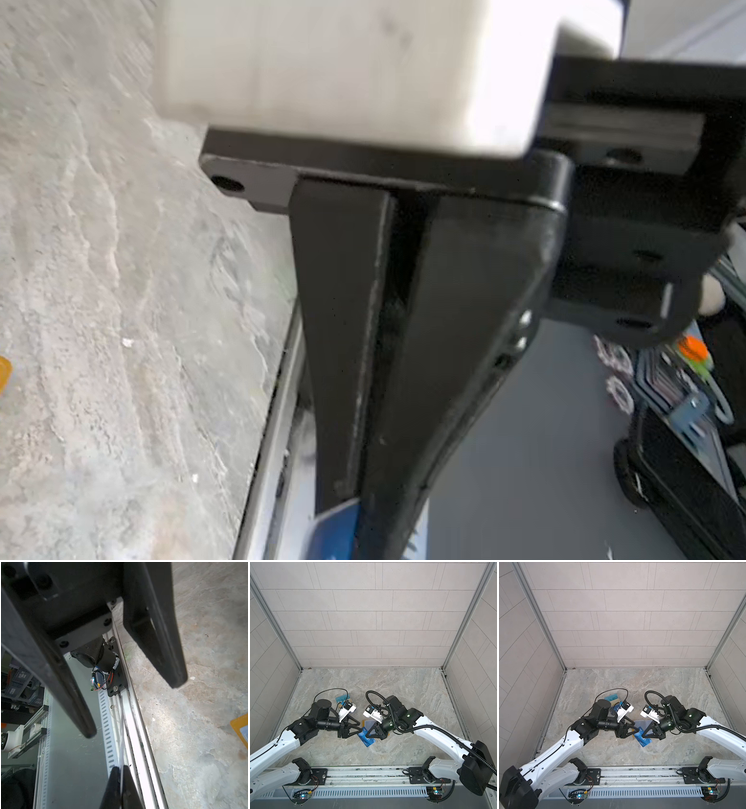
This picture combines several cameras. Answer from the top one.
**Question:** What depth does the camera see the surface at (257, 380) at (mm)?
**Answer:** 419mm, roughly.

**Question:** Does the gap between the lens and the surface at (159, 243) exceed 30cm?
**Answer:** yep

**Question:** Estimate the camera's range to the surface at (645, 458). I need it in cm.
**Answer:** 68.1cm, roughly.

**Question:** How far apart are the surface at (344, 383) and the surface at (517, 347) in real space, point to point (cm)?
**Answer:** Around 3.3cm.

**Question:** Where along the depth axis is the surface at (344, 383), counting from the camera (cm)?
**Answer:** It's 12.6cm away.

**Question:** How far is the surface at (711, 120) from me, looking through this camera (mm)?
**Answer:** 124mm.

